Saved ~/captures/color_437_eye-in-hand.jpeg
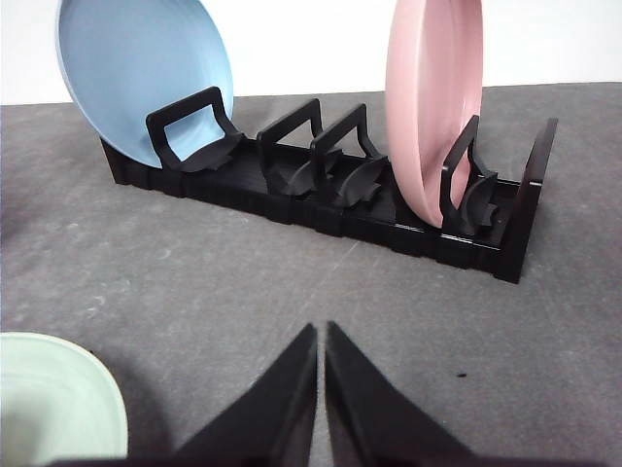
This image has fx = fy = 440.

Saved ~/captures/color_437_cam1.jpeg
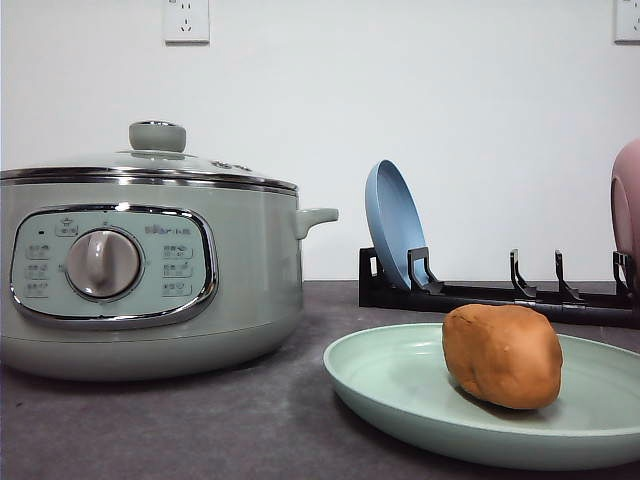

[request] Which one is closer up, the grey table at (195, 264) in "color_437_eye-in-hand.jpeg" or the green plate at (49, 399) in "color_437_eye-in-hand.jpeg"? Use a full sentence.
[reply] Of the two, the grey table at (195, 264) in "color_437_eye-in-hand.jpeg" and the green plate at (49, 399) in "color_437_eye-in-hand.jpeg", the one nearest the camera is the green plate.
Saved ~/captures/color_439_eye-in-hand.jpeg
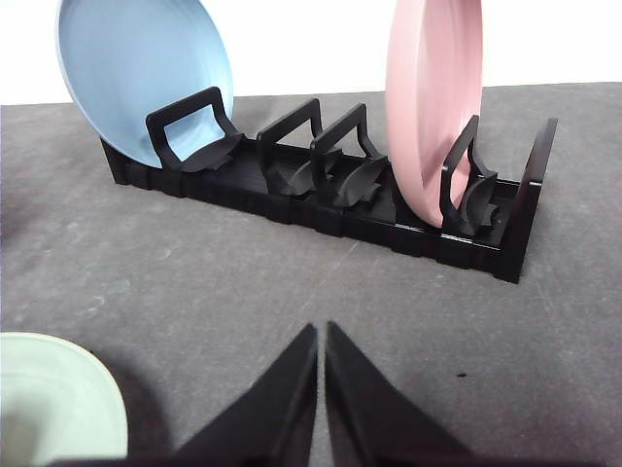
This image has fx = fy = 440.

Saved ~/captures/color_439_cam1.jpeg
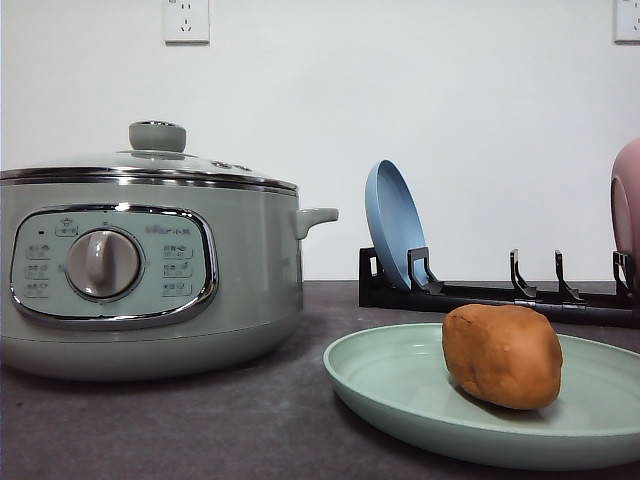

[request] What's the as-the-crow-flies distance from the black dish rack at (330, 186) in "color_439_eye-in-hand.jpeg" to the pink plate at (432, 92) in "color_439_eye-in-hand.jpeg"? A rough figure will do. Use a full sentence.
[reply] A string stretched from the black dish rack at (330, 186) in "color_439_eye-in-hand.jpeg" to the pink plate at (432, 92) in "color_439_eye-in-hand.jpeg" would measure 11cm.
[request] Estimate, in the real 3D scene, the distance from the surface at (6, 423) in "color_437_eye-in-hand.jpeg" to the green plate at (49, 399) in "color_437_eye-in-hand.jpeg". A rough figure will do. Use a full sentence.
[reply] The actual distance between the surface at (6, 423) in "color_437_eye-in-hand.jpeg" and the green plate at (49, 399) in "color_437_eye-in-hand.jpeg" is close to 2cm.
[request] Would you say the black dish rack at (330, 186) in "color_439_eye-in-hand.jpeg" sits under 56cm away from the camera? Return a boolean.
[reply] true
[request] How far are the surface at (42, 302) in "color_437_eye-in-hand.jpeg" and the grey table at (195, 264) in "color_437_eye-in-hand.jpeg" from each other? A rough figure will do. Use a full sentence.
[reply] The direct distance between the surface at (42, 302) in "color_437_eye-in-hand.jpeg" and the grey table at (195, 264) in "color_437_eye-in-hand.jpeg" works out to 11cm.
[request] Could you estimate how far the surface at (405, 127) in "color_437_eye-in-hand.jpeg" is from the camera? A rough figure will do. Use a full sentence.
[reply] Along the camera's viewing axis, the surface at (405, 127) in "color_437_eye-in-hand.jpeg" is 26cm out.
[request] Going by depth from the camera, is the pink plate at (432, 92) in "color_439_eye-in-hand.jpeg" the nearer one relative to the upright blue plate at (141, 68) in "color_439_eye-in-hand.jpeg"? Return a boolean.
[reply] true
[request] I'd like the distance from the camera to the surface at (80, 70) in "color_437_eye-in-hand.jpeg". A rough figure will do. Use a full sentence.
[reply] The surface at (80, 70) in "color_437_eye-in-hand.jpeg" has a depth from the camera of 38cm.
